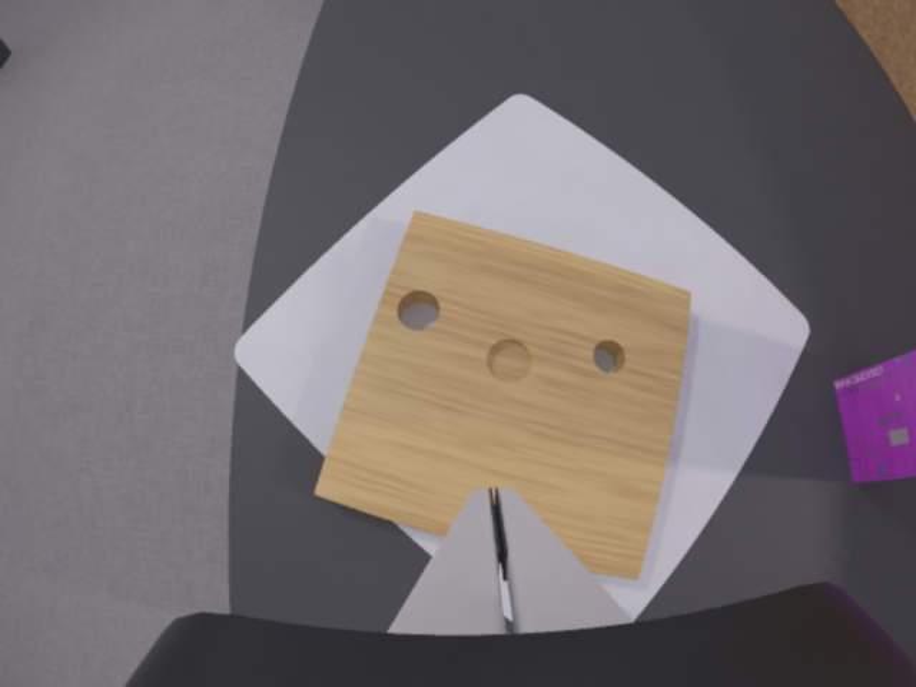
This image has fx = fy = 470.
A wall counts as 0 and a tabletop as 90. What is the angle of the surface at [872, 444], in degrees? 0
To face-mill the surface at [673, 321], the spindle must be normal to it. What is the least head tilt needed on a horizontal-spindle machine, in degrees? 90
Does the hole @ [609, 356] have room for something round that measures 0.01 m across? yes
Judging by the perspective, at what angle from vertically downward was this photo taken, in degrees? 17
